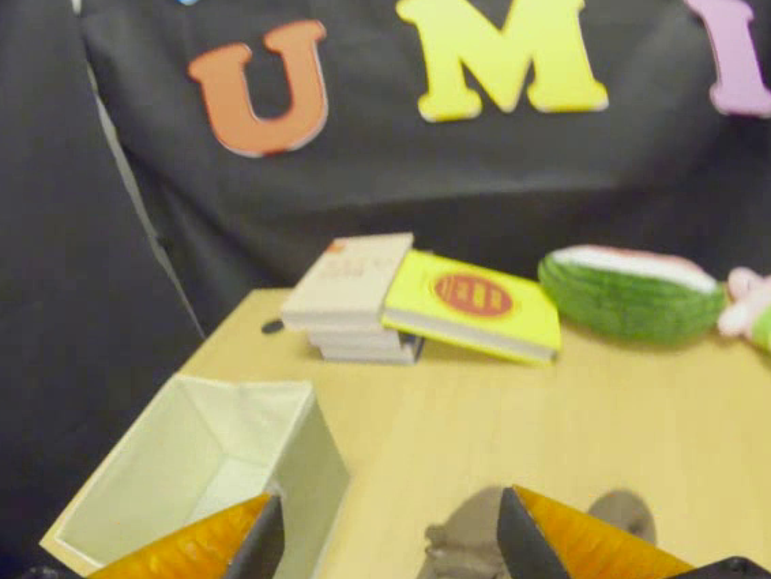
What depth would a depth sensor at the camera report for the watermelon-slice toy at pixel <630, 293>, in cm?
55.5

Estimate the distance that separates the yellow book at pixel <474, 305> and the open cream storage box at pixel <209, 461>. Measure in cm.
43.9

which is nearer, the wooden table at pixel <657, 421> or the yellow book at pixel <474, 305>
wooden table

